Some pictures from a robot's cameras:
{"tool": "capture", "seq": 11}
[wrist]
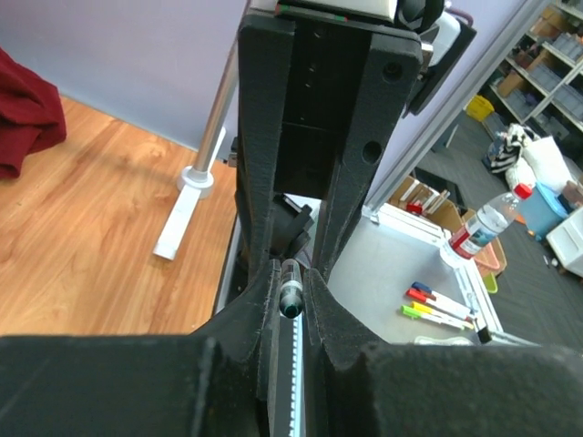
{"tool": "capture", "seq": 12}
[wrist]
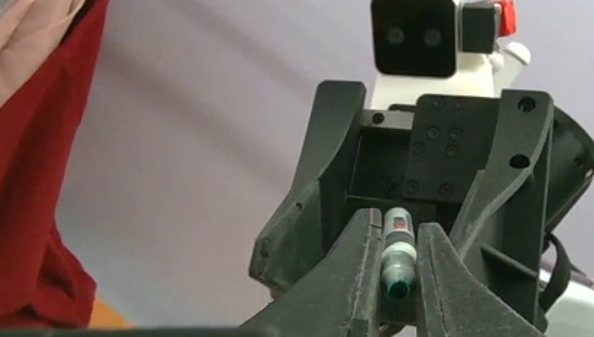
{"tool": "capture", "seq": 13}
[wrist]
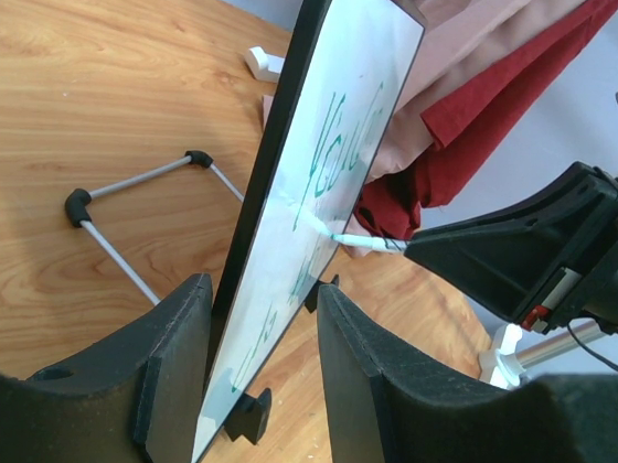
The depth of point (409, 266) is 0.661m.
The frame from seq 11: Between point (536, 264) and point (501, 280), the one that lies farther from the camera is point (536, 264).
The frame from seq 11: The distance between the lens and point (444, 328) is 0.724m.
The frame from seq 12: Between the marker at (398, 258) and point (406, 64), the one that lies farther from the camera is point (406, 64).
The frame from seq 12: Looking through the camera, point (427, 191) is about 0.257m away.
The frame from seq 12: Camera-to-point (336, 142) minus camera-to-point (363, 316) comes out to 0.165m.
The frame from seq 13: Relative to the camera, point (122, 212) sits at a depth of 0.291m.
